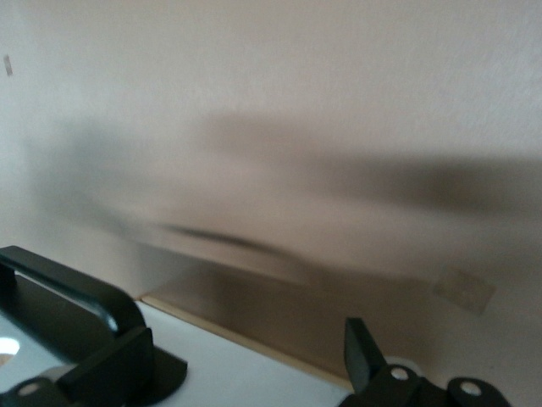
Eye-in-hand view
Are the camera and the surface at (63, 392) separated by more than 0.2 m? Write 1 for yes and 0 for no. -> 0
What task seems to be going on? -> Unclear; no object is being handled
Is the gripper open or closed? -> It looks open
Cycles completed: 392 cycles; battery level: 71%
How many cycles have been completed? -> 392 cycles have been completed.
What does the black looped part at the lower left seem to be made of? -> Black plastic or coated metal
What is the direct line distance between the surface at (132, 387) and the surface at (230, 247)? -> about 0.181 m
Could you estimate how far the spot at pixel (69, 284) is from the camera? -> about 0.214 m
